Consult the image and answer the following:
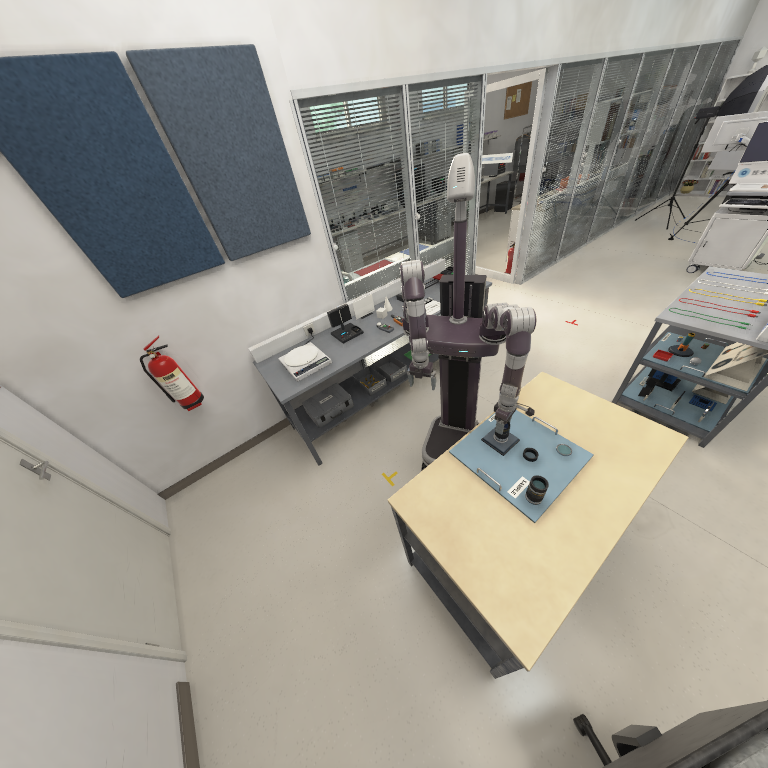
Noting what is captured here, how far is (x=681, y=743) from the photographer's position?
64.5cm

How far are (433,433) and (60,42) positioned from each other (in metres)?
2.62

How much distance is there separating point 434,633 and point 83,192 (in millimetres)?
2769

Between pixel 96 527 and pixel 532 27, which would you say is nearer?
pixel 96 527

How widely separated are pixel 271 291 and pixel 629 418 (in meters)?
2.27

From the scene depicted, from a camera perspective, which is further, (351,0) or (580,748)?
(351,0)

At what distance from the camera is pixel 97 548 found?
1.44 meters

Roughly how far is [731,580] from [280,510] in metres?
2.64

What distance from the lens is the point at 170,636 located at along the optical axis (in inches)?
60.95

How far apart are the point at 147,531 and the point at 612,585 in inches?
111.64

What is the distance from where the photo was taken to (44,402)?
160.9 centimetres

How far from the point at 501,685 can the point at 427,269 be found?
2916 mm

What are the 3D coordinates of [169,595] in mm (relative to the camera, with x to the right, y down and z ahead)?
(-1321, 1302, 1726)

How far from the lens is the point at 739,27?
449.0 cm

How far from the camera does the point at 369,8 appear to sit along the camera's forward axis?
1.66 m

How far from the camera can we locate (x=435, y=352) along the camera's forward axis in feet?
4.53

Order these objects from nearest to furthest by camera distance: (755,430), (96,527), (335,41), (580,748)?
(580,748) < (96,527) < (335,41) < (755,430)

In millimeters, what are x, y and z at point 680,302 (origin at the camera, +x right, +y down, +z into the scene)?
(1979, -544, 1871)

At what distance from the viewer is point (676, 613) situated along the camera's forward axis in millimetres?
1377

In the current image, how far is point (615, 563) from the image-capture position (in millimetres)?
1558

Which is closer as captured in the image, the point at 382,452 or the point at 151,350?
the point at 151,350

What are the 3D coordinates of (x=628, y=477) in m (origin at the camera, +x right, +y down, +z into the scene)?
(0.956, 0.366, 1.096)

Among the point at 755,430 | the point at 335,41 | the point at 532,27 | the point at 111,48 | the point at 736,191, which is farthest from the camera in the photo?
the point at 736,191
